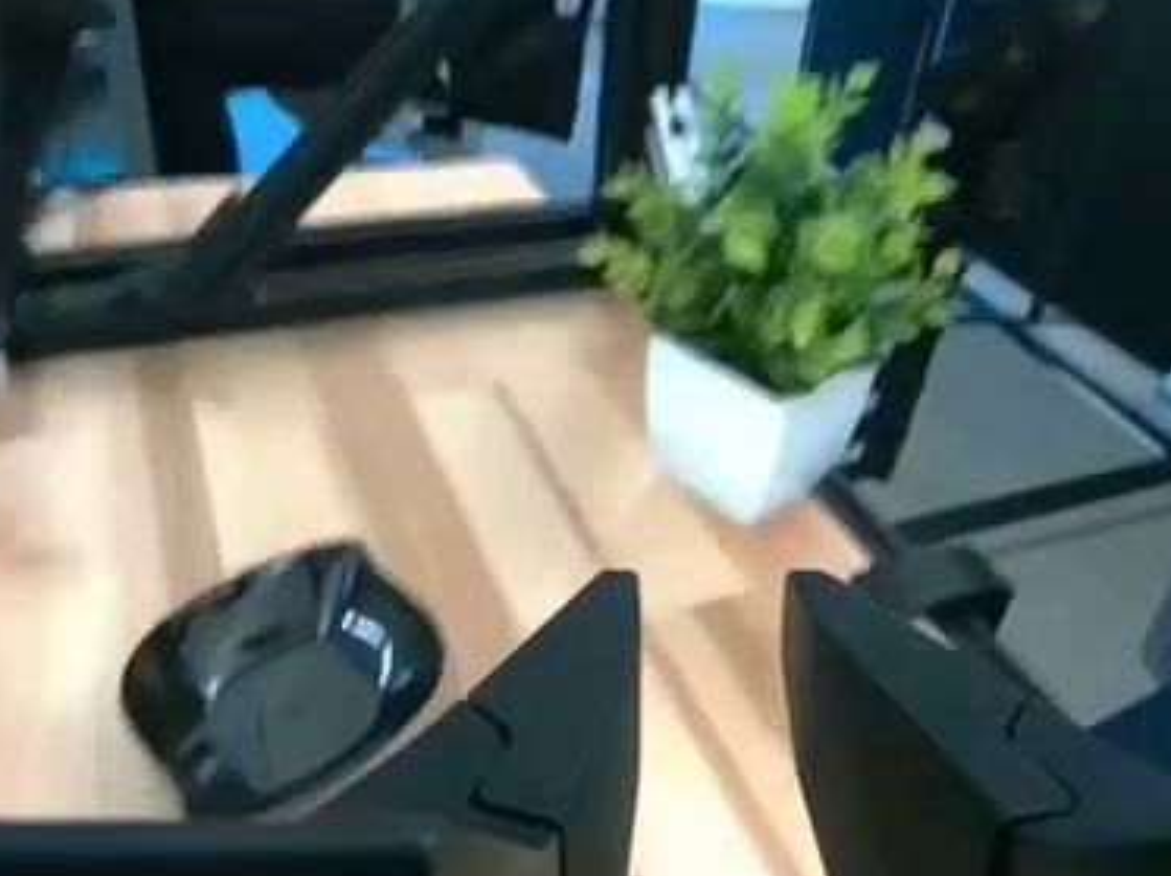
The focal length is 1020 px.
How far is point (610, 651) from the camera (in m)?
0.084
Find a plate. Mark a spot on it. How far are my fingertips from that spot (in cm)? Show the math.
Where the fingertips would meet: at (719, 624), depth ≈ 11.0 cm
Plate: at (280, 673), depth ≈ 29.1 cm
Forward = object depth - fingertip depth = 29.1 - 11.0 = 18.1 cm
Right of the fingertips ≈ -10.9 cm
Down from the fingertips ≈ 4.6 cm
Distance = sqrt(forward^2 + right^2 + down^2) = sqrt(18.1^2 + (-10.9)^2 + 4.6^2) = 21.6 cm
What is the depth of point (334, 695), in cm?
28.9
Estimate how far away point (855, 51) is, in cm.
270.1
